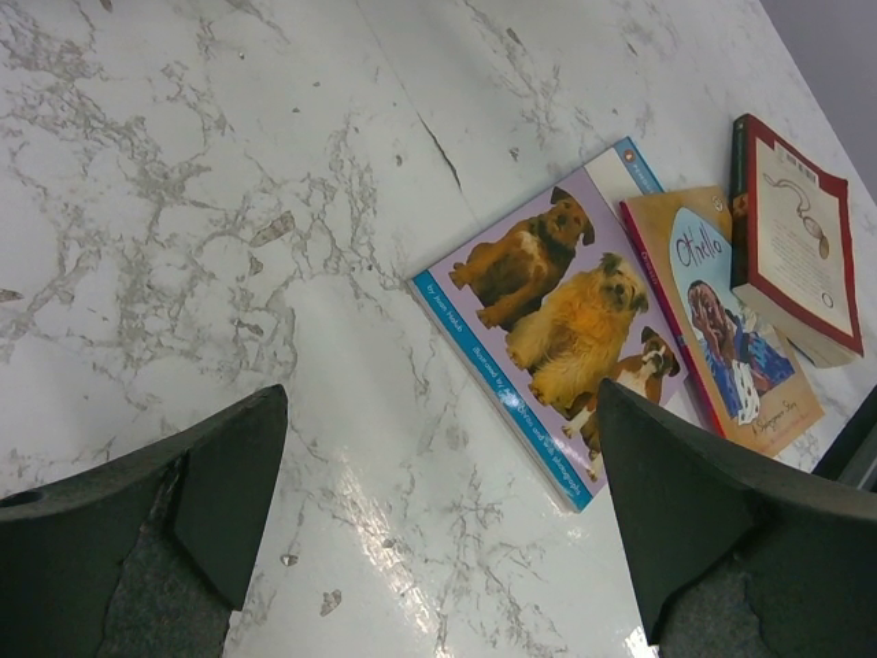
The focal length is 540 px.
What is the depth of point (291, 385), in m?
0.24
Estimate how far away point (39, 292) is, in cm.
20.5
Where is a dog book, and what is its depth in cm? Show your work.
Pixel: (759, 398)
Edge pixels: (665, 193), (782, 449)
Size in the image = √((782 − 665)² + (449 − 193)²) = 281 px
True size ≈ 19.6 cm
Distance = focal length × true size / size in the image = 540 × 19.6 / 281 = 37.7 cm
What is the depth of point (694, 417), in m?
0.35
